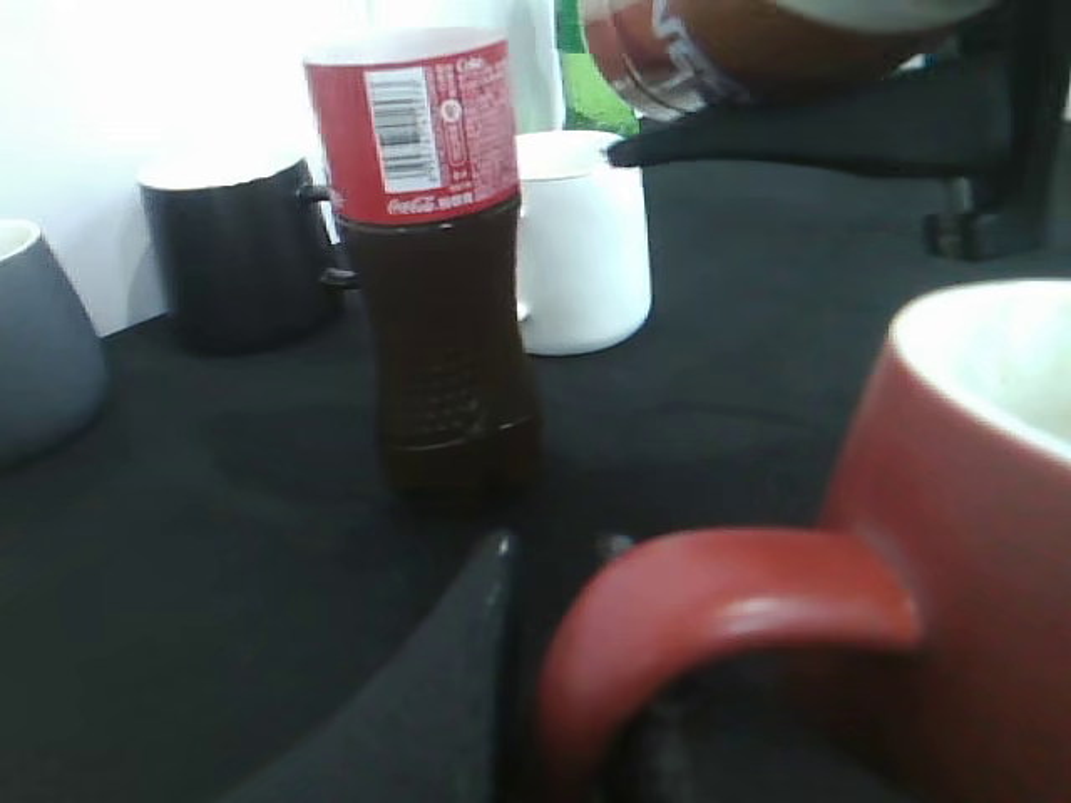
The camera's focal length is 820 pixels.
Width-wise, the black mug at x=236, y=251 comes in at eight centimetres.
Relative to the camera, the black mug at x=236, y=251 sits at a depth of thirty-nine centimetres.
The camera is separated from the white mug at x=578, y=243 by thirty-six centimetres.
